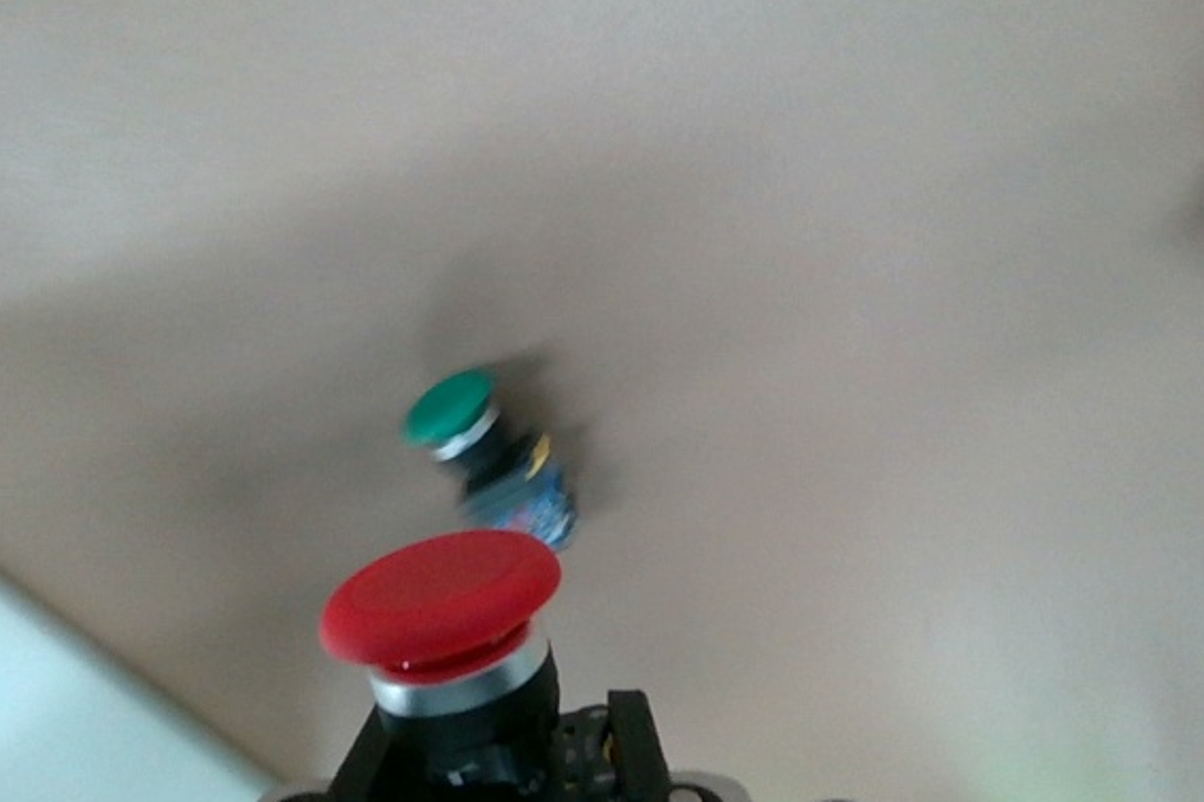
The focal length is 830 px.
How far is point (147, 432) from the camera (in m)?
0.364
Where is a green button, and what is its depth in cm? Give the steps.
Pixel: (454, 405)
Edge pixels: (405, 432), (492, 384)
Size in the image = √((492 − 405)² + (432 − 384)²) = 99 px
Real size ≈ 3.9 cm
Depth = focal length × real size ÷ size in the image = 830 × 3.9 ÷ 99 = 32.7 cm
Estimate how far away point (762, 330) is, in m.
0.326
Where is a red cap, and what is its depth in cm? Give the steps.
Pixel: (439, 607)
Edge pixels: (328, 650), (559, 564)
Size in the image = √((559 − 328)² + (650 − 564)²) = 246 px
Real size ≈ 3.8 cm
Depth = focal length × real size ÷ size in the image = 830 × 3.8 ÷ 246 = 12.8 cm
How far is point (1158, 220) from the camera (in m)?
0.297
